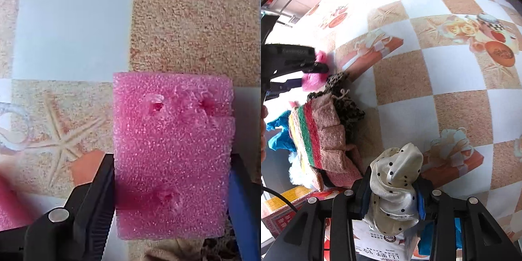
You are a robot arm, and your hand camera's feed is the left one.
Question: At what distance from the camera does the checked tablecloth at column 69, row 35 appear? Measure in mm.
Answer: 133 mm

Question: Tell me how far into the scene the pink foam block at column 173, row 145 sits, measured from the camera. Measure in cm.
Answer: 10.1 cm

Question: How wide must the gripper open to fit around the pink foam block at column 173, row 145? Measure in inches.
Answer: 1.7 in

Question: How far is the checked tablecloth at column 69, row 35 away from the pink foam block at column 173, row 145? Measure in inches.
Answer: 3.1 in

